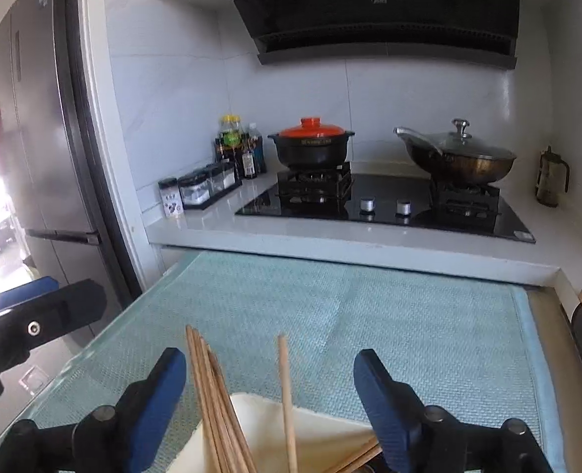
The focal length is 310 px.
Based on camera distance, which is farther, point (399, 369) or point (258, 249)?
point (258, 249)

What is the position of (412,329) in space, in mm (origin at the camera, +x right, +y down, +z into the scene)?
(194, 142, 439)

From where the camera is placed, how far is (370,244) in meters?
0.584

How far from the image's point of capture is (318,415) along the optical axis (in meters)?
0.200

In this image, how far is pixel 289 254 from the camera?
2.160 feet

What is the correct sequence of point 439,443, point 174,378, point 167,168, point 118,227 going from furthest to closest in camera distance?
point 167,168 → point 118,227 → point 174,378 → point 439,443

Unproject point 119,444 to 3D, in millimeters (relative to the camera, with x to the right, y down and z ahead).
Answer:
(-45, 55, 57)

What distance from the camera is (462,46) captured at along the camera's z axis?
2.327ft

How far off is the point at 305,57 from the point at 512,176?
83.0cm

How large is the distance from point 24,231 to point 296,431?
5.303 feet

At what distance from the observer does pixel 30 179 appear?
34.45 inches

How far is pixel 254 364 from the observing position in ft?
1.333

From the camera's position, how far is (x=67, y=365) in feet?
1.291

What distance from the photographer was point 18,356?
0.062 m

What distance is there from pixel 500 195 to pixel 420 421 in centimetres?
101.0

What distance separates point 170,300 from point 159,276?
1.035 feet

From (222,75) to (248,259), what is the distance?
2.685 feet

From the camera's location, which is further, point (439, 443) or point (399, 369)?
point (399, 369)

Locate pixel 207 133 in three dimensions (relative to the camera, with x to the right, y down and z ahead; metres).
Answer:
(-0.293, -0.378, 1.031)

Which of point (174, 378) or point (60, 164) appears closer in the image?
point (174, 378)

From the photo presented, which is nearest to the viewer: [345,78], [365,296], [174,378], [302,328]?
[174,378]

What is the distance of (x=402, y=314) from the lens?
1.547ft

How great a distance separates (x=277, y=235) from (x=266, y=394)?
1.182 ft
